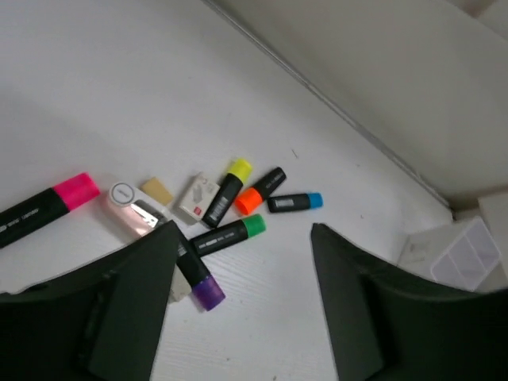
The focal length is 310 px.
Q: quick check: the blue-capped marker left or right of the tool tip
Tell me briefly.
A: Looks like right.
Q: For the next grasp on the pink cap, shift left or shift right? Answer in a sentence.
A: Pretty sure it's left.
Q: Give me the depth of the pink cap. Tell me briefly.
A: 28.0 cm, roughly.
